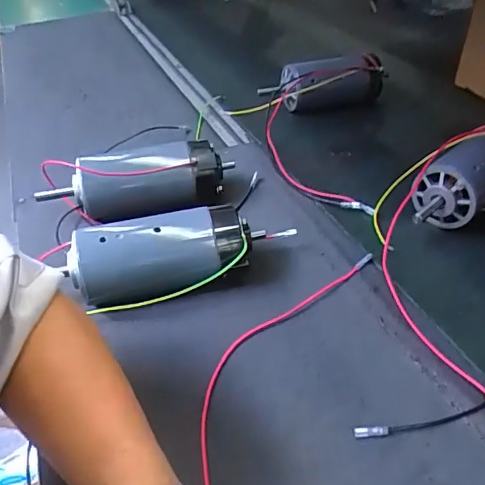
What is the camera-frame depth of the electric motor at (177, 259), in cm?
48.7
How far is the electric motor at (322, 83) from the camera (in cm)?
79.9
